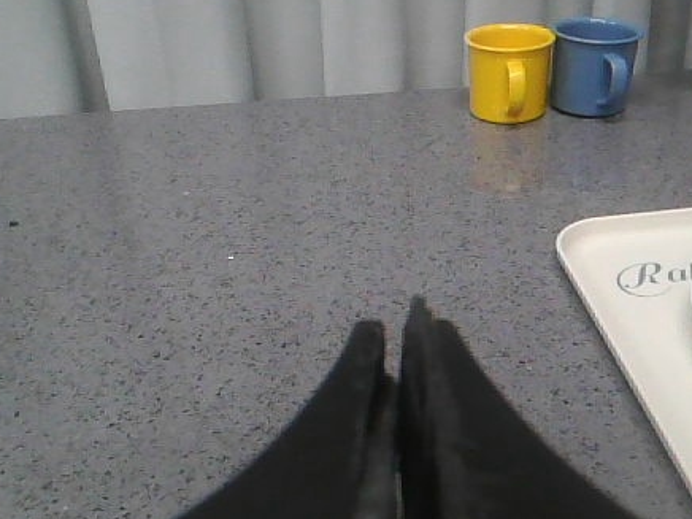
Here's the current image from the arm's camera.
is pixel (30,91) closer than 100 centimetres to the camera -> Yes.
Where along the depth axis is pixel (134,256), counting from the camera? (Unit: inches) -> Along the camera's viewing axis, pixel (134,256) is 19.8 inches out.
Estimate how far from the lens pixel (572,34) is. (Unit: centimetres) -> The z-distance from the camera to pixel (572,34) is 65.6 centimetres.
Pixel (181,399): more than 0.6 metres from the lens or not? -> No.
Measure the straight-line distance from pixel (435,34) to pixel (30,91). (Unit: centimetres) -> The Euclidean distance from pixel (435,34) to pixel (30,91) measures 37.2 centimetres.
